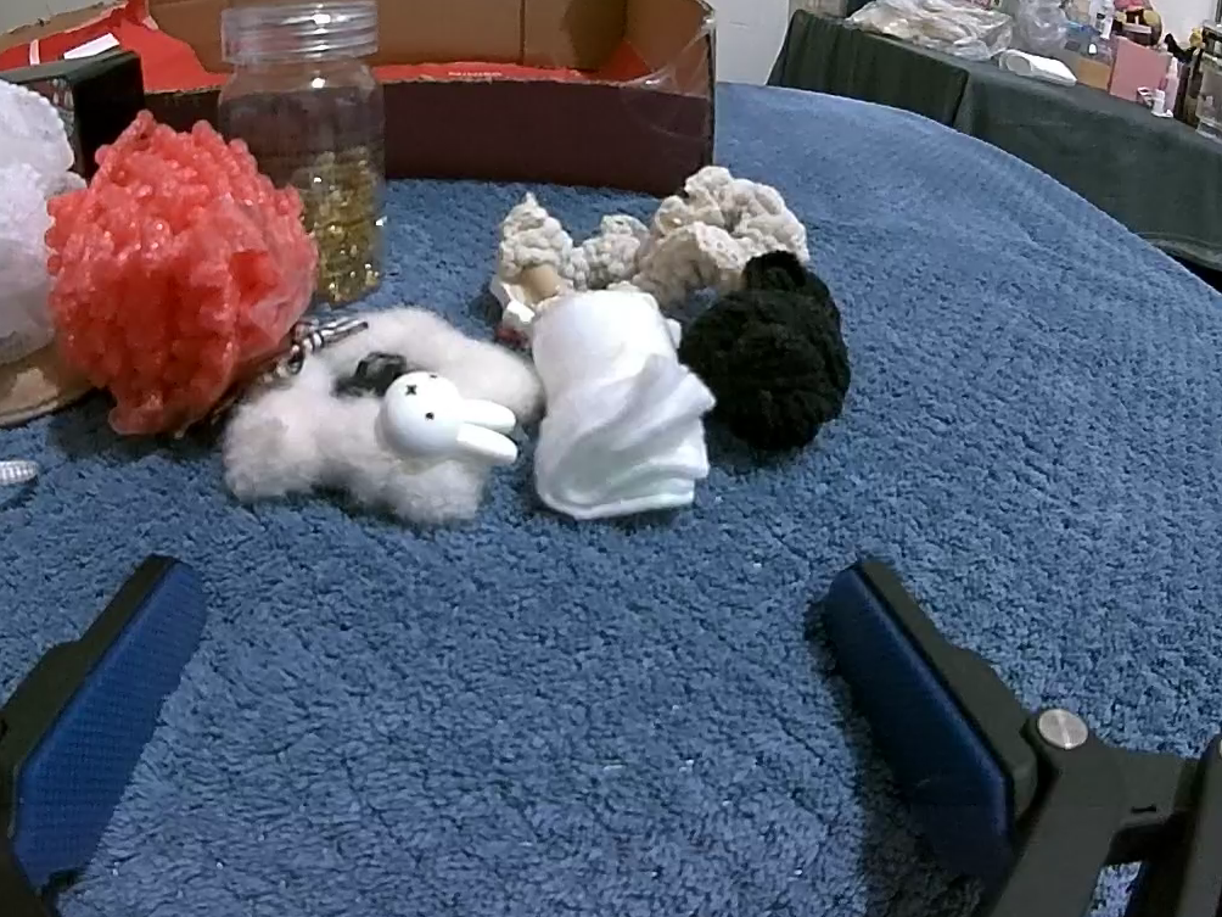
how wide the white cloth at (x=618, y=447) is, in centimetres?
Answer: 2.8 cm.
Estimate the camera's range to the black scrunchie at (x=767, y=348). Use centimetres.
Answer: 13.0 cm.
